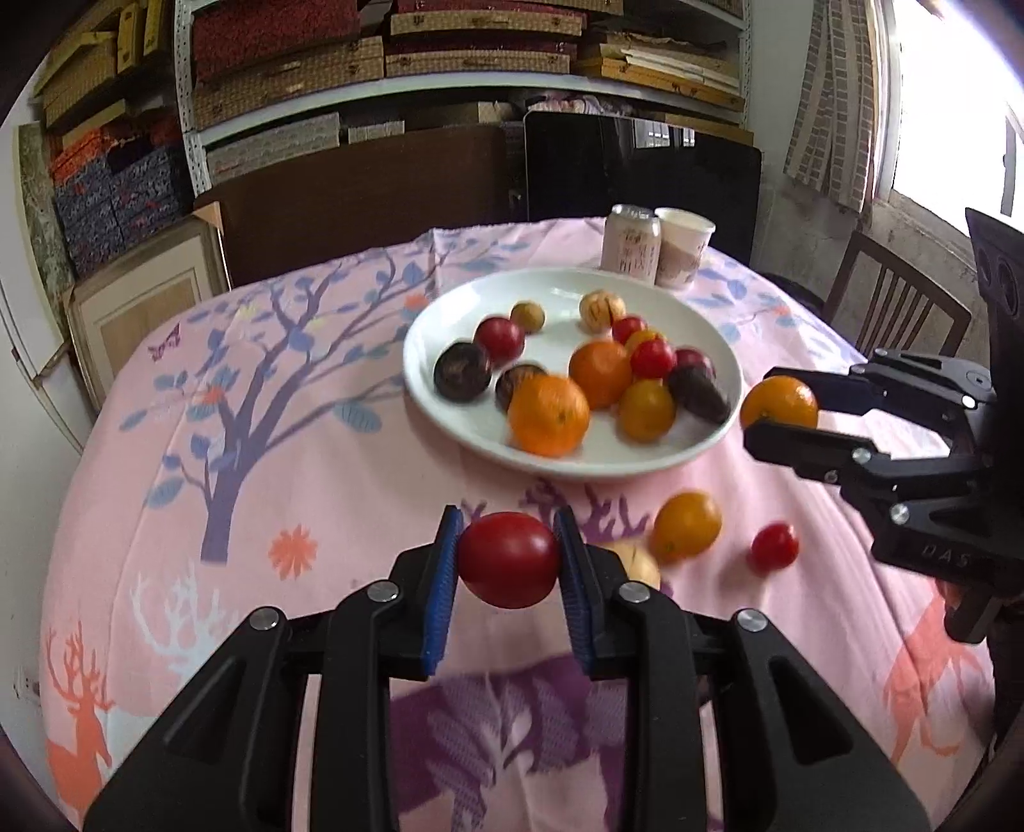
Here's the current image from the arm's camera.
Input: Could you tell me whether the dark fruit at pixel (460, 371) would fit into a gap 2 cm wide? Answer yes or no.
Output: No.
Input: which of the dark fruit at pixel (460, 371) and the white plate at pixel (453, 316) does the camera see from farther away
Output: My answer is the white plate.
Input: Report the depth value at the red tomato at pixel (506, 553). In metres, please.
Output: 0.099 m.
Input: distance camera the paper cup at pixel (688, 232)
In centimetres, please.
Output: Around 35.9 cm.
